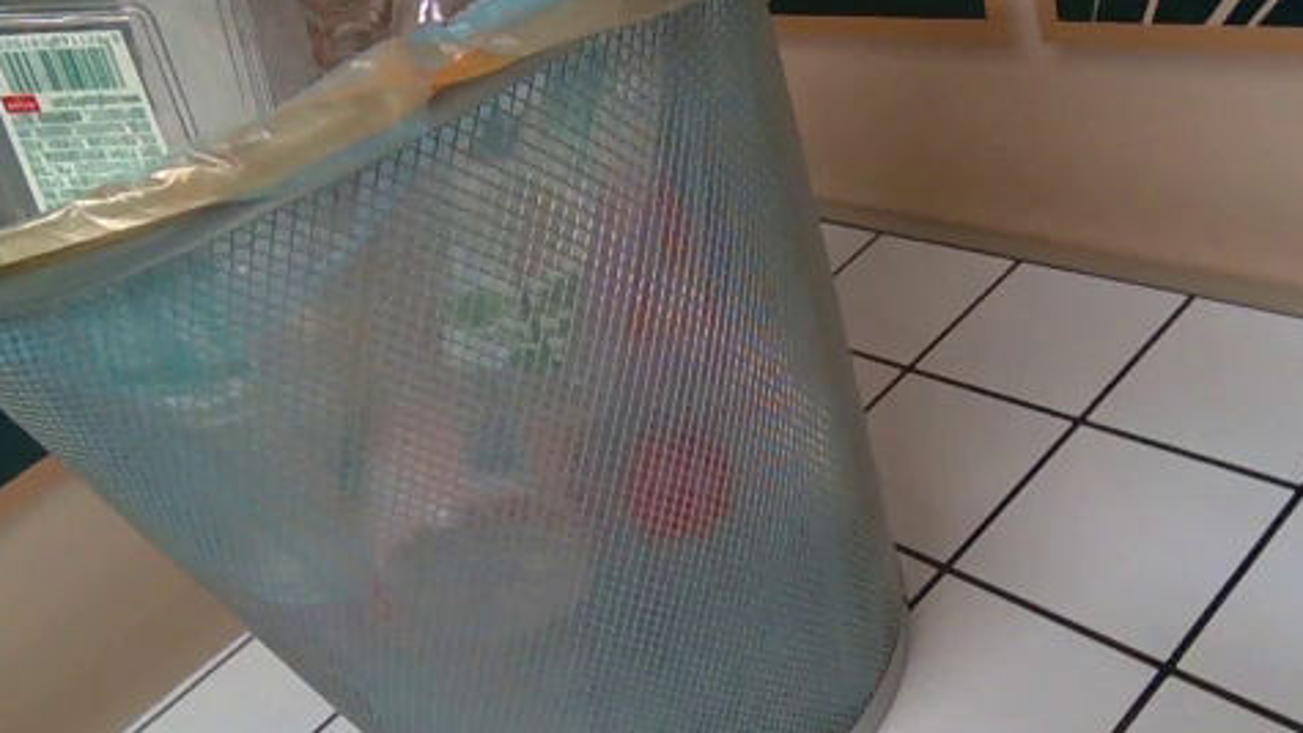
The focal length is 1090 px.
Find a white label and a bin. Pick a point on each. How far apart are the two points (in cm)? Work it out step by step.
White label: at (72, 102), depth ≈ 19.6 cm
Bin: at (486, 413), depth ≈ 24.5 cm
Difference in the image plane ≈ 8.3 cm
Depth difference = 24.5 − 19.6 = 4.9 cm
Straight-line distance = √(difference in the image plane² + depth difference²) = √(8.3² + 4.9²) = 9.6 cm
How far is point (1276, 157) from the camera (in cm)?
49.0
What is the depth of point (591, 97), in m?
0.216
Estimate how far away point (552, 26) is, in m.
0.197
